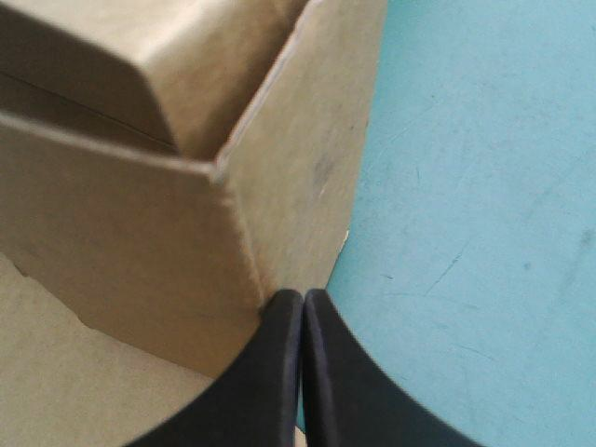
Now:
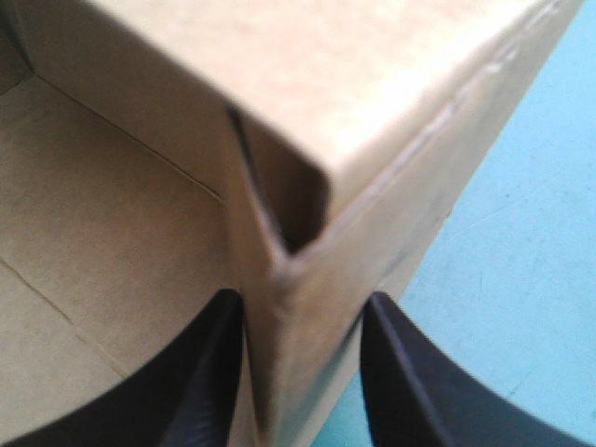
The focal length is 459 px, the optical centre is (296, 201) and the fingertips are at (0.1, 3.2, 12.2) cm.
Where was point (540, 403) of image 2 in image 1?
[479, 264]
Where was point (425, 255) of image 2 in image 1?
[361, 161]
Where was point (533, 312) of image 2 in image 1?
[466, 192]
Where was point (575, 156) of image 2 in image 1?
[489, 49]
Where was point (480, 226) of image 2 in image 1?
[412, 128]
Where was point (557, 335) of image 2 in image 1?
[489, 207]
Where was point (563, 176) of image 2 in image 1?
[481, 69]
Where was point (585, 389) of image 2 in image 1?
[517, 247]
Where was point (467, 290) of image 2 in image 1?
[406, 184]
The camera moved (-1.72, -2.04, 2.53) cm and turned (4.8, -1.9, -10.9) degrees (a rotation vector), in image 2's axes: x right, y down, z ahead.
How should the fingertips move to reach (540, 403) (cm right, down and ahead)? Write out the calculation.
Same point in image 1: (479, 264)
Lens distortion: small
With the camera's turn undone = (479, 264) rotated by (-4.8, 1.9, 10.9) degrees = (481, 341)
Parallax in y = 341 - 403 = -62 px
Pixels from centre = 341 - 201 = 140 px
Depth = (focal length * move down - pixels from centre * move ahead) / parallax = (459 * (-2.04) - 140 * 2.53) / (-62) = (-936.36 - 354.2) / (-62) = -1290.56 / (-62) = 20.8 cm
Right of the camera ~ 10.9 cm
Down from the camera ~ 9.0 cm
Offset = (right, down, depth) - fingertips = (10.9, 9.0, 20.8) - (0.1, 3.2, 12.2) = (10.8, 5.8, 8.6) cm
Between the fingers? no
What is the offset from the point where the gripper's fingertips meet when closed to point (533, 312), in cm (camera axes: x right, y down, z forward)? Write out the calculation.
Same point in image 1: (466, 192)
Lens distortion: small
With the camera's turn undone = (466, 192) rotated by (-4.8, 1.9, 10.9) degrees = (479, 265)
Parallax in x = 479 - 533 = -54 px
Pixels from centre = 479 - 296 = 183 px
Depth = (focal length * move right - pixels from centre * move ahead) / parallax = (459 * (-1.72) - 183 * 2.53) / (-54) = (-789.48 - 462.99) / (-54) = -1252.47 / (-54) = 23.2 cm
Right of the camera ~ 11.8 cm
Down from the camera ~ 5.5 cm
Offset = (right, down, depth) - fingertips = (11.8, 5.5, 23.2) - (0.1, 3.2, 12.2) = (11.7, 2.3, 11.0) cm
Between the fingers? no
